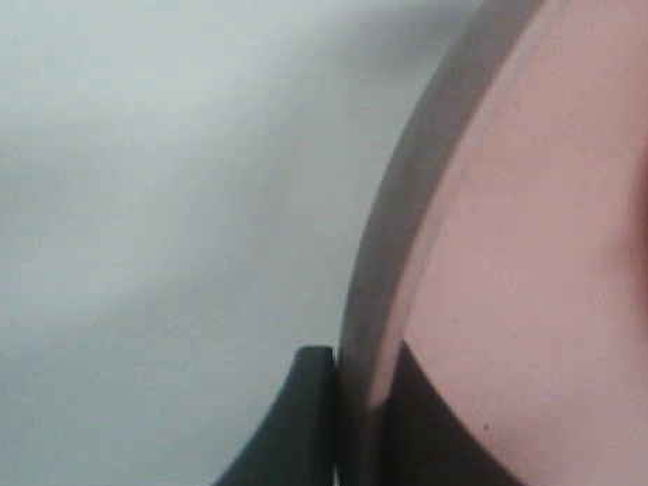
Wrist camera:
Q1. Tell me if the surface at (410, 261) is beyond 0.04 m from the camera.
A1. yep

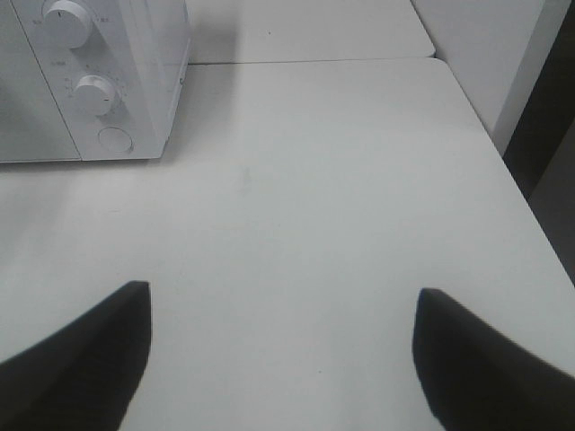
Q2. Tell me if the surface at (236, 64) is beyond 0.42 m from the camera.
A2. yep

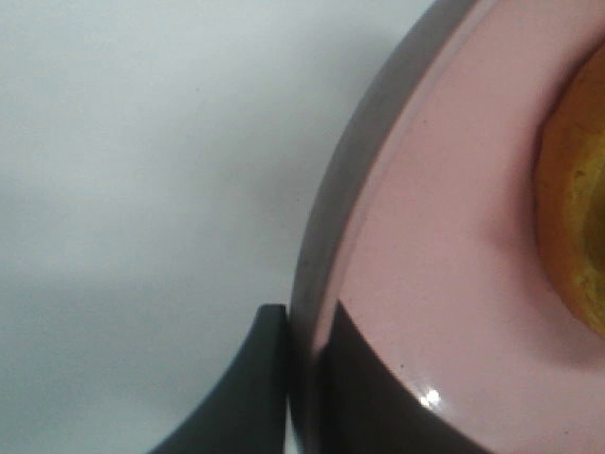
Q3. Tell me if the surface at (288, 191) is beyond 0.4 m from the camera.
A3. nope

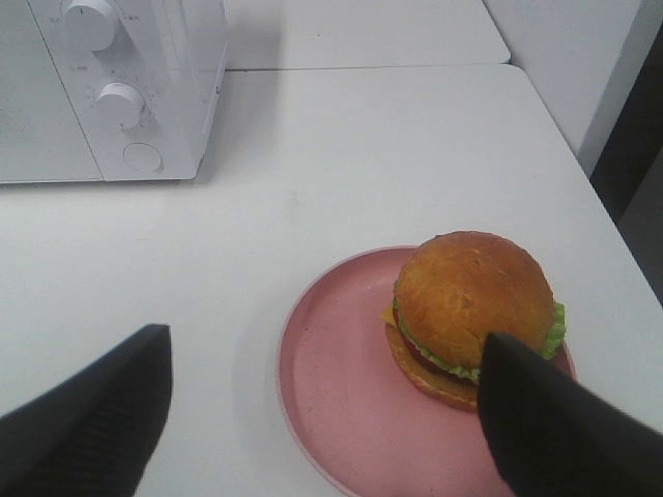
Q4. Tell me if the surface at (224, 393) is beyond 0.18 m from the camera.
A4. yep

